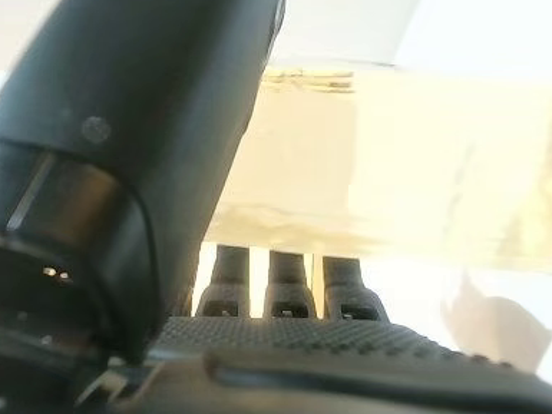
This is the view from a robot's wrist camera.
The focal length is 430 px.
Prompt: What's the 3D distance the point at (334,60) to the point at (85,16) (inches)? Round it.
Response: 14 inches

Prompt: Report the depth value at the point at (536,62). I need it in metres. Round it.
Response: 0.17 metres

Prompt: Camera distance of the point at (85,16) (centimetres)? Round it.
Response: 6 centimetres

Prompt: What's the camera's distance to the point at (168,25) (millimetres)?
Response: 59 millimetres

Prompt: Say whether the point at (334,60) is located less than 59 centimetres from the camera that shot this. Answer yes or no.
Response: yes

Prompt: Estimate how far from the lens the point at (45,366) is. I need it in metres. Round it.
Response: 0.05 metres

